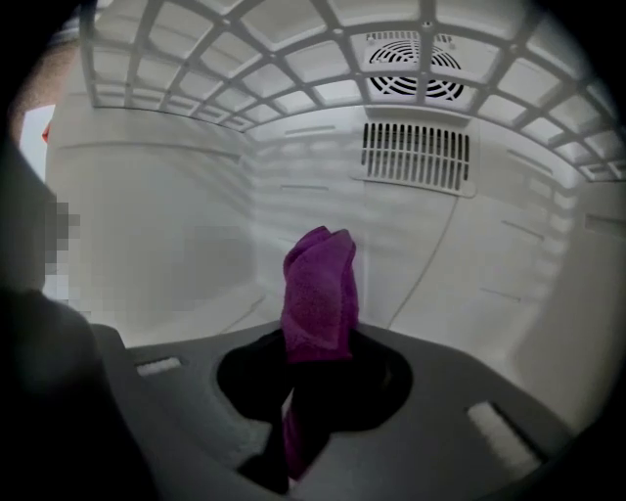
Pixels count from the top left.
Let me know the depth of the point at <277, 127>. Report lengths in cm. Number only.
13.3
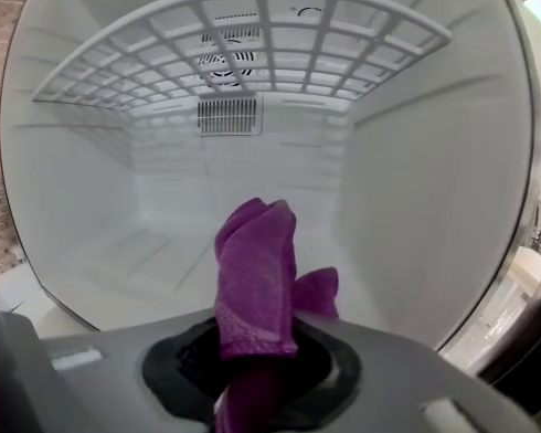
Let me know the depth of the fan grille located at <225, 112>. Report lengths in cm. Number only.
21.2
